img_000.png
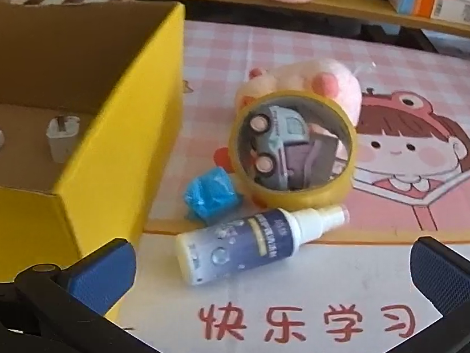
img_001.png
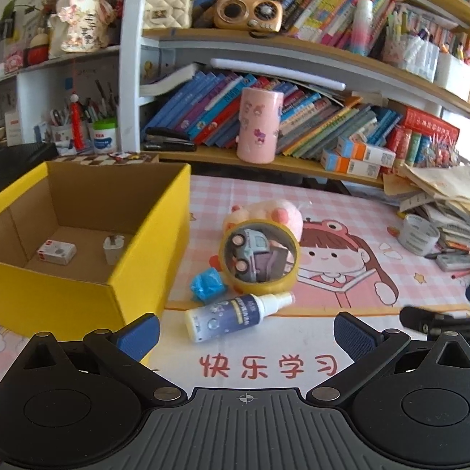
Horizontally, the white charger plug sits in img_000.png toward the left.
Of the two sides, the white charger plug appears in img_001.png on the left.
